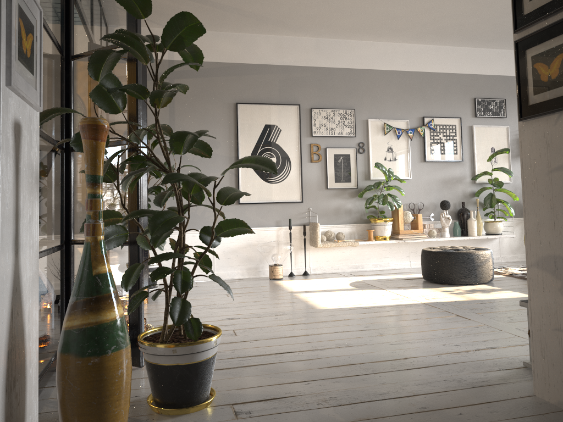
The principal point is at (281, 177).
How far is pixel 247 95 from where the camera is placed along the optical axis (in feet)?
19.7

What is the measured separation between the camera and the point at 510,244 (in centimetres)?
676

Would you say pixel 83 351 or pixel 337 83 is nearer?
pixel 83 351

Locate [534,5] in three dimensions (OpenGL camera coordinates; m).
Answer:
(1.06, 0.72, -2.04)

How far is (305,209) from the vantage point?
19.9 feet

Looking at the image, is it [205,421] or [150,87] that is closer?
[205,421]

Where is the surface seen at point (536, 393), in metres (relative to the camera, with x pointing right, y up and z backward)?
(1.08, -0.92, -2.07)

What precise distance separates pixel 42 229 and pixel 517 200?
6.33m

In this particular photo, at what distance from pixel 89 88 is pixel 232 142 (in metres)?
3.10

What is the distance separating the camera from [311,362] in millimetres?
2596

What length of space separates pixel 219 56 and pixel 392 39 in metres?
2.29

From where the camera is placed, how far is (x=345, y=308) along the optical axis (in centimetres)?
394

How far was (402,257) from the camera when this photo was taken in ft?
20.8

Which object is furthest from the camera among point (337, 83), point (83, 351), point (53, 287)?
point (337, 83)

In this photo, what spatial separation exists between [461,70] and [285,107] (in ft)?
8.56

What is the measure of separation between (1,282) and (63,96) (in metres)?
1.90

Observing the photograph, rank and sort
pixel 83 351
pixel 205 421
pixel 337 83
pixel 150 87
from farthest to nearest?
pixel 337 83, pixel 150 87, pixel 205 421, pixel 83 351

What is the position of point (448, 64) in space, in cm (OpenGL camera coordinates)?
(230, 156, -672)

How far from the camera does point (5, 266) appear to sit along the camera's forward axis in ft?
4.23

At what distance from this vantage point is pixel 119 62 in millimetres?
2733

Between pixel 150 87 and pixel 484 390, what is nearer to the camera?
pixel 484 390

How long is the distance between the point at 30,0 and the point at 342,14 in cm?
443

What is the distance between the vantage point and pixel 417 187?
6.47 m
